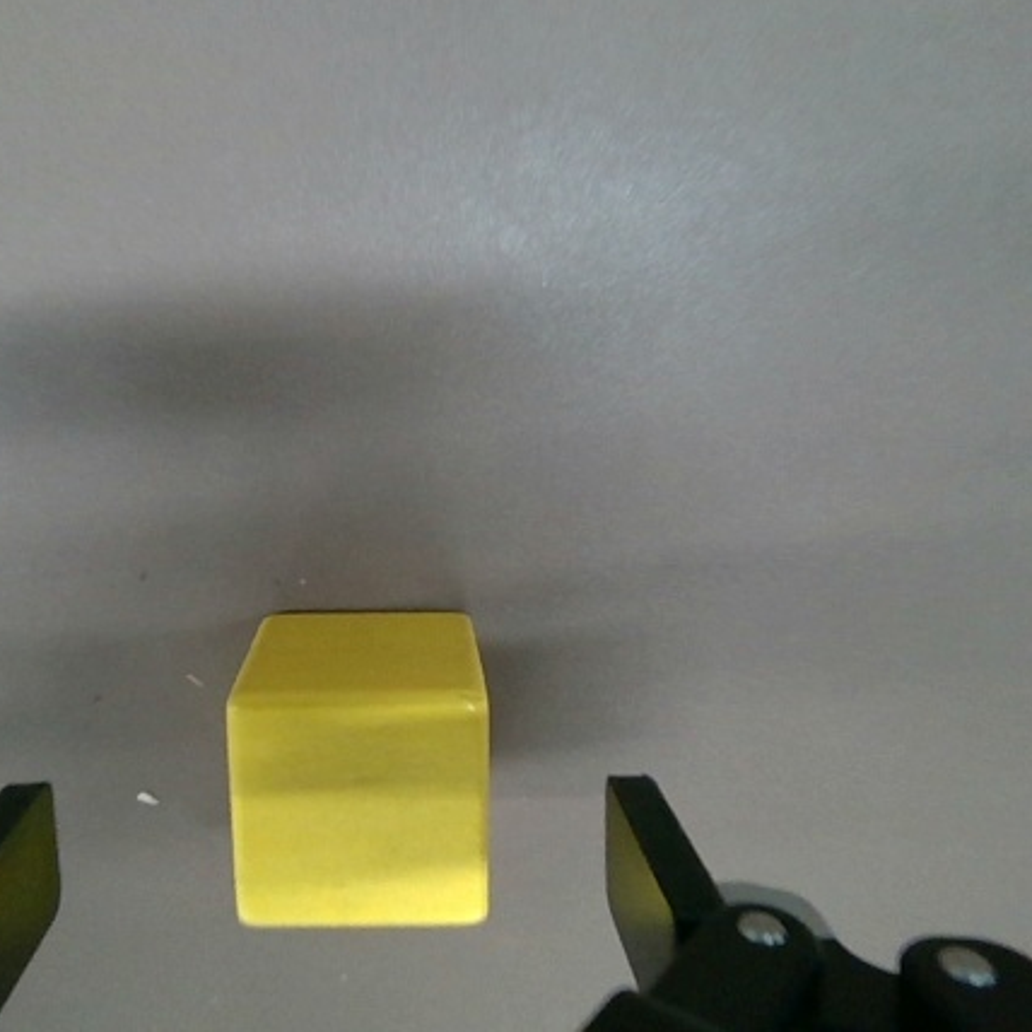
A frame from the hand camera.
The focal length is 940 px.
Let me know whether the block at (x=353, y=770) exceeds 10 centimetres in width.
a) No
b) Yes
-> a)
